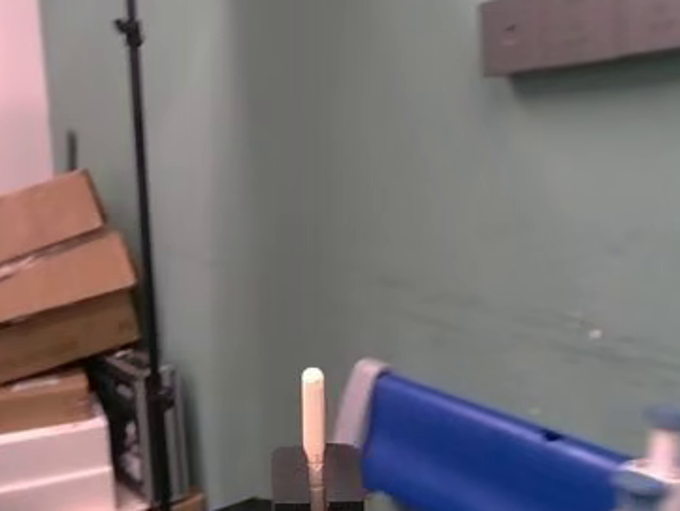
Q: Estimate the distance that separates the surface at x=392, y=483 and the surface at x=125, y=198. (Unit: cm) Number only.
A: 173.2
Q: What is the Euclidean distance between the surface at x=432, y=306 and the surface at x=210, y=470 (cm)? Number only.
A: 92.9
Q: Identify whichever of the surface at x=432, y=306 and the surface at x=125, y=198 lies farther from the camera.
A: surface at x=125, y=198
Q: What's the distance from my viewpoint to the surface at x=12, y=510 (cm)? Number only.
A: 165.2
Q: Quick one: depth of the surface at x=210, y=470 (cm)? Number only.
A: 175.2
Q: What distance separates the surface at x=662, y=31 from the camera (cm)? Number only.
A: 68.9
